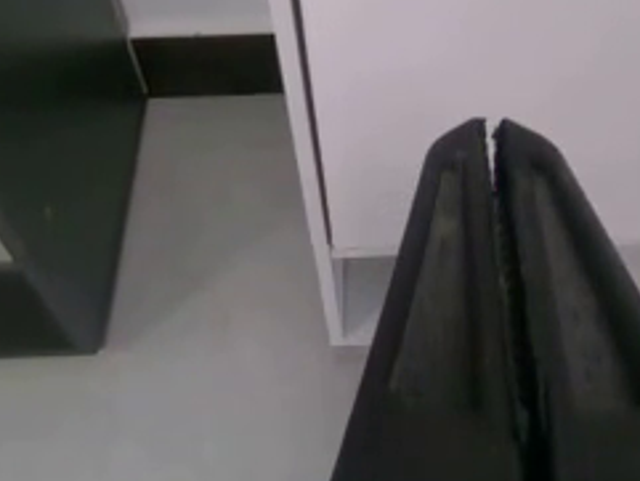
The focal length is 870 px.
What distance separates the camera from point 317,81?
1.384 ft

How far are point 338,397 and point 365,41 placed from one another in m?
0.328

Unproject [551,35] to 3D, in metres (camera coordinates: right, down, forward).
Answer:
(0.110, -0.097, 0.395)

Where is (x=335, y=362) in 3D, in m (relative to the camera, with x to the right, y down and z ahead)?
(0.015, 0.092, 0.668)

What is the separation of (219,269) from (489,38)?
1.245 feet

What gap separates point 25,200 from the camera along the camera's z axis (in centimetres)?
55.8

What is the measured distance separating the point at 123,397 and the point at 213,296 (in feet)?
0.331

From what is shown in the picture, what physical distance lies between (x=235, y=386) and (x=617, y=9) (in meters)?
0.409

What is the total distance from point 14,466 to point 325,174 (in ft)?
1.103

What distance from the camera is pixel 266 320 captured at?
0.692m

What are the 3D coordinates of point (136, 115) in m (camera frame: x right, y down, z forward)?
(-0.160, -0.112, 0.789)

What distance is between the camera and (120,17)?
0.741 meters

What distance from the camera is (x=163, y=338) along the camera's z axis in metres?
0.692

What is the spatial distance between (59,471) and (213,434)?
0.356 ft

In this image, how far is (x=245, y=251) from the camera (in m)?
0.727

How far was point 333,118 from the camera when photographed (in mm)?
445

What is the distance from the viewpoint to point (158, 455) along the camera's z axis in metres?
0.645

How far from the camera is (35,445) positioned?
2.157 ft
